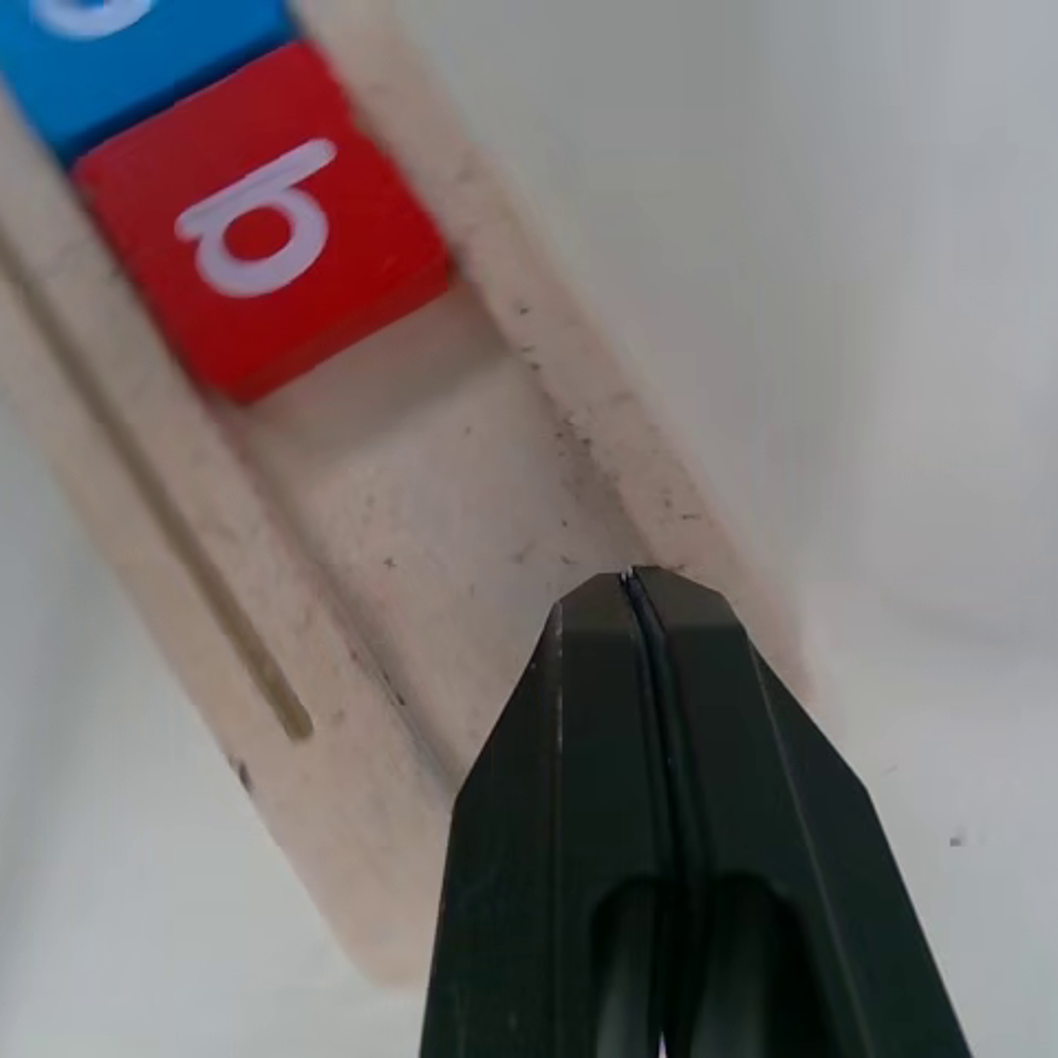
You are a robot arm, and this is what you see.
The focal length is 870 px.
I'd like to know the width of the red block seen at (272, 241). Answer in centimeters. 3.3 cm
